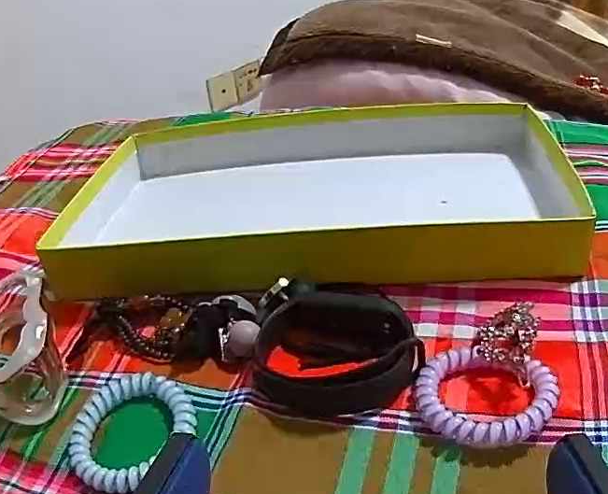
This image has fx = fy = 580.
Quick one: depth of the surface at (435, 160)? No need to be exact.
14 inches

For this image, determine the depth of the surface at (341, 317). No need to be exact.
9 inches

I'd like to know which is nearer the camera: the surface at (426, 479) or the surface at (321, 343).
The surface at (426, 479)

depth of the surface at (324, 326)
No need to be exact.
9 inches

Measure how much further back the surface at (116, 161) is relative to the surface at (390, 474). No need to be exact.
8 inches

